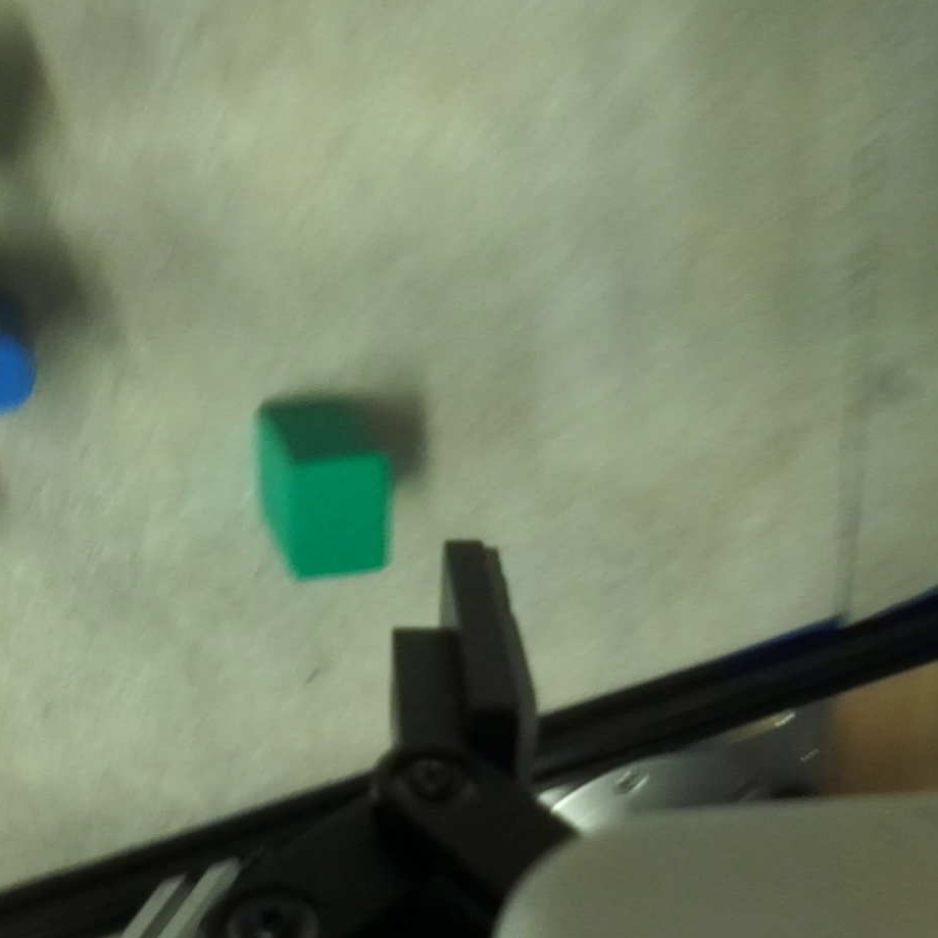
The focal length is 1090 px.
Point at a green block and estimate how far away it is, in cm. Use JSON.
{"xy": [322, 464], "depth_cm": 28.2}
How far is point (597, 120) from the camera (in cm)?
29.9
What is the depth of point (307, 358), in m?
0.310
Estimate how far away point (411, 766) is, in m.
0.108
